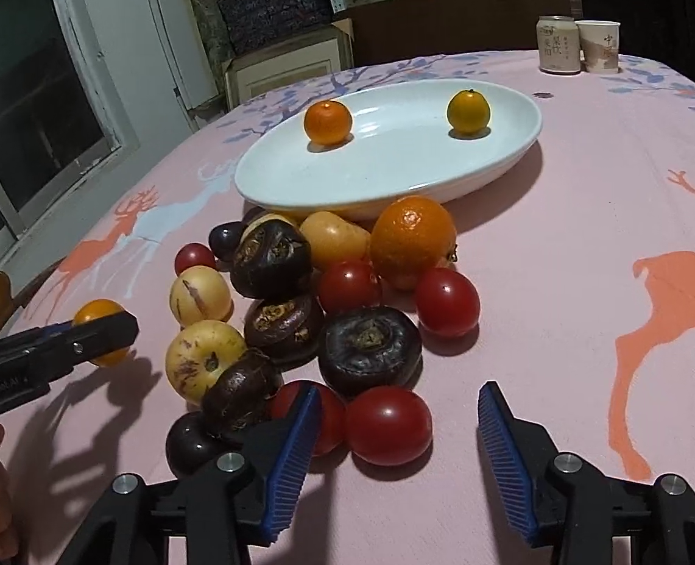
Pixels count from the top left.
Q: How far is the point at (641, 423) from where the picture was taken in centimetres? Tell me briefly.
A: About 10.2 cm.
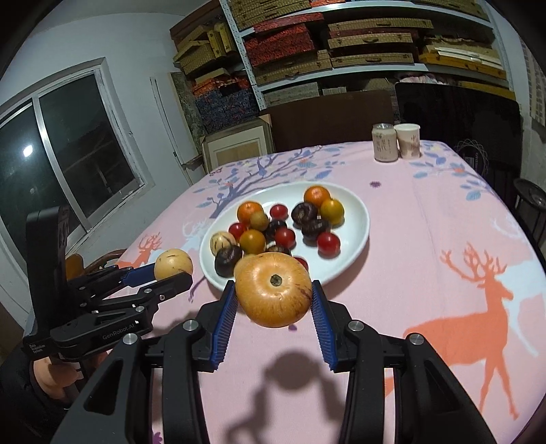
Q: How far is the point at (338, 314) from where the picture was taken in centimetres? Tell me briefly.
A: About 8.4 cm.
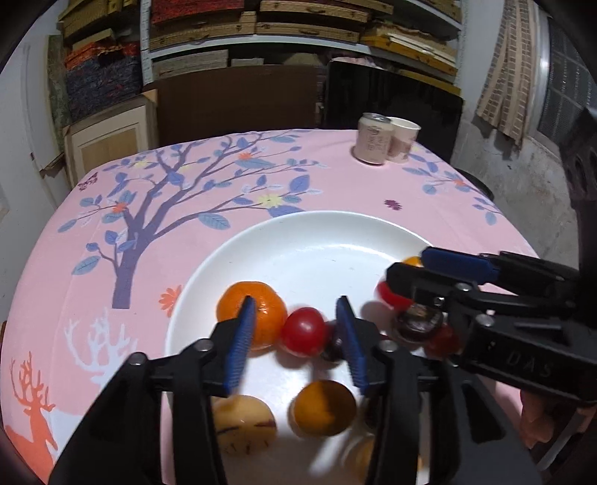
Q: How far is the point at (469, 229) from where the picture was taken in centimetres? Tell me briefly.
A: About 28.4 cm.
